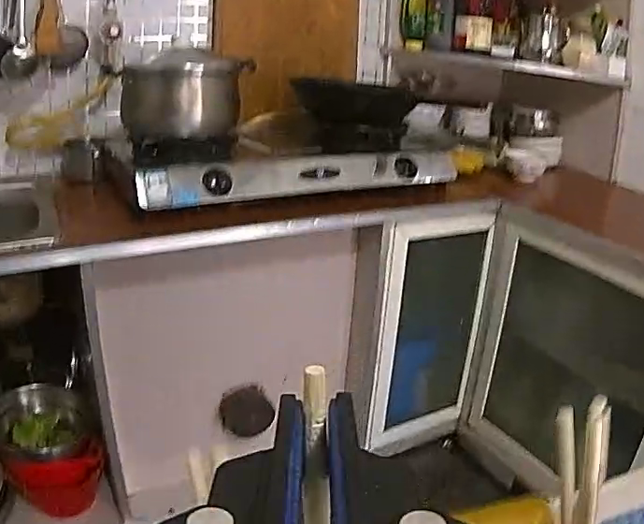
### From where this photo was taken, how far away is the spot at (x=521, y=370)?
131.3 cm.

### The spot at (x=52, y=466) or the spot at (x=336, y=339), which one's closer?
The spot at (x=52, y=466).

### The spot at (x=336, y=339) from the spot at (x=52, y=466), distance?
66.2 cm.

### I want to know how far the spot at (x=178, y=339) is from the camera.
105.0 cm.

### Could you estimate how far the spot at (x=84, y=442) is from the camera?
105.6 cm.

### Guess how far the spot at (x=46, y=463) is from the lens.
98.4 cm.

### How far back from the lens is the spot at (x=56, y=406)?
111.0 cm.

